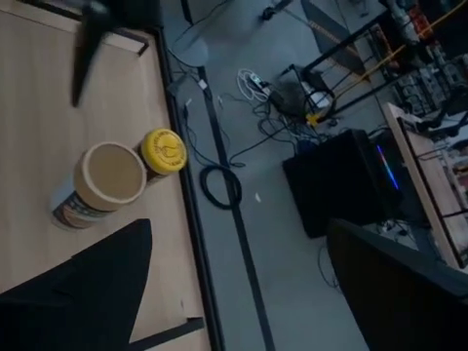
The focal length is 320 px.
Q1. How far forward along the gripper's pointing direction does the yellow-lidded jar near (x=162, y=151) sit relative to the gripper's fingertips? (in cm) Leave out the unit.
A1. 21.7

Q2. In which lateral direction, left or right, does the yellow-lidded jar near (x=162, y=151) sit relative to the gripper?
A2. left

